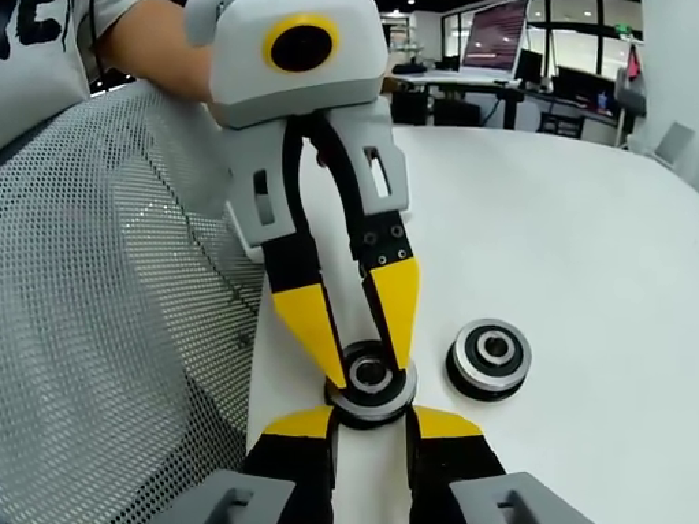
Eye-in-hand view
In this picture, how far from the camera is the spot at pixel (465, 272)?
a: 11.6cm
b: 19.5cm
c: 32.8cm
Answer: b
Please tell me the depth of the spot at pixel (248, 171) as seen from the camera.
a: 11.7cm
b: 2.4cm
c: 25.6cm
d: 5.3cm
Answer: a
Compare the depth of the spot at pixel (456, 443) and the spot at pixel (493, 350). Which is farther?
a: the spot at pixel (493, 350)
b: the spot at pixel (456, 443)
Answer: a
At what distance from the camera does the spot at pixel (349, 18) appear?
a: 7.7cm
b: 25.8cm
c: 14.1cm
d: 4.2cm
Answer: a
